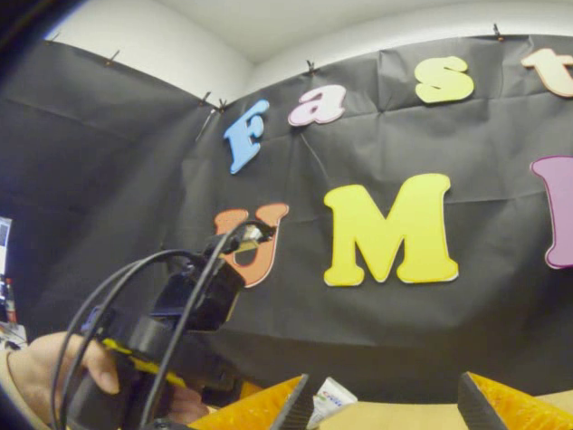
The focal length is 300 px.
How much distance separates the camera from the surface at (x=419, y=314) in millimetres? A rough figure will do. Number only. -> 594
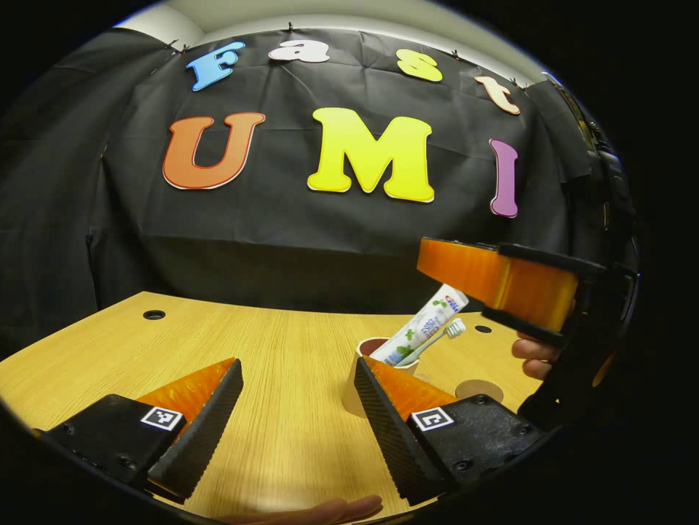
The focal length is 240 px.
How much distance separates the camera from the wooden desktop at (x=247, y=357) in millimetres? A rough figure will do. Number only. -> 306
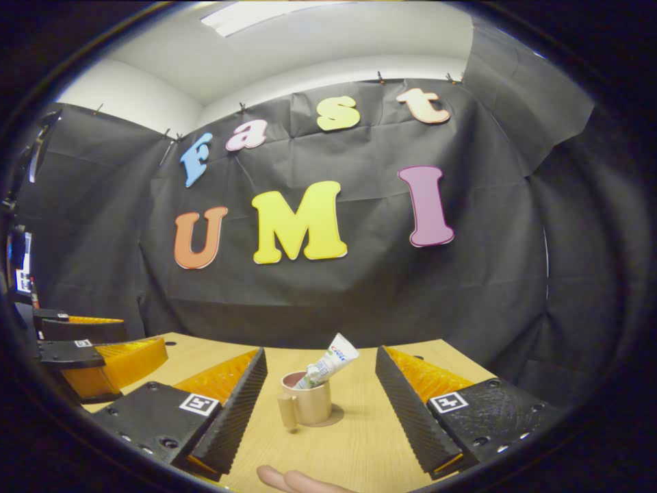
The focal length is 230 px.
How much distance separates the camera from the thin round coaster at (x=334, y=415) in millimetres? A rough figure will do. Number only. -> 291
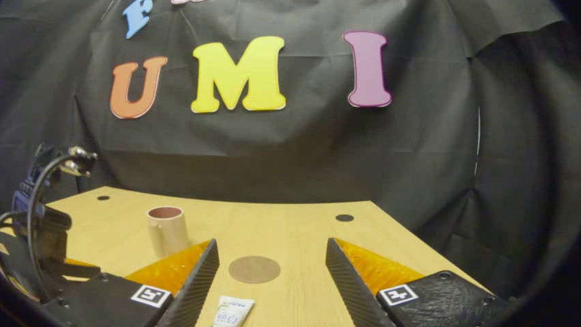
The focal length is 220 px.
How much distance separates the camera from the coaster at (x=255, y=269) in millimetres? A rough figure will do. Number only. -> 364
